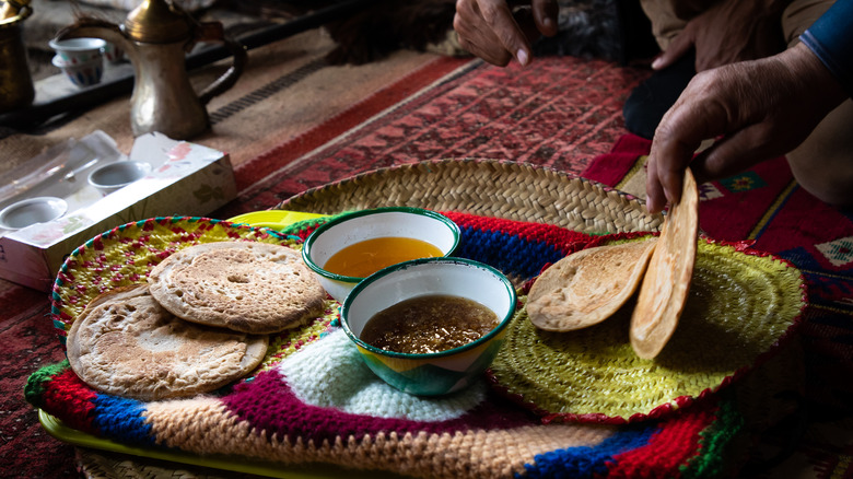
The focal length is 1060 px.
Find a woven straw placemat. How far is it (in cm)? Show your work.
Position in the image: (485, 195)
Edges: (284, 201), (662, 218)
Size in pixels = sqrt((662 - 284)^2 + (218 - 201)^2) = 378 px
Actual size ≈ 37.7 cm
Depth = focal length * actual size / size in pixels = 1060 * 37.7 / 378 = 105.7 cm
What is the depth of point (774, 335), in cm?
76.1
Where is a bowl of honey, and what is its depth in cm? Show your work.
Position in the image: (429, 323)
Edges: (348, 336), (514, 310)
Size in pixels = sqrt((514 - 348)^2 + (336 - 310)^2) = 168 px
Actual size ≈ 12.4 cm
Depth = focal length * actual size / size in pixels = 1060 * 12.4 / 168 = 78.2 cm
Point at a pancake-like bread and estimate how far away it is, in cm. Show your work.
Position in the image: (154, 349)
Edges: (69, 336), (259, 362)
Size in pixels = sqrt((259 - 69)^2 + (362 - 336)^2) = 192 px
Actual size ≈ 14.5 cm
Depth = focal length * actual size / size in pixels = 1060 * 14.5 / 192 = 80.1 cm
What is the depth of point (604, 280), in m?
0.83
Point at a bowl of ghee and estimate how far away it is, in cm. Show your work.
Position in the image: (375, 244)
Edges: (305, 261), (455, 223)
Size in pixels = sqrt((455 - 305)^2 + (261 - 223)^2) = 155 px
Actual size ≈ 13.3 cm
Depth = focal length * actual size / size in pixels = 1060 * 13.3 / 155 = 91.0 cm
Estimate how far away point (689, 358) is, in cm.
75.6
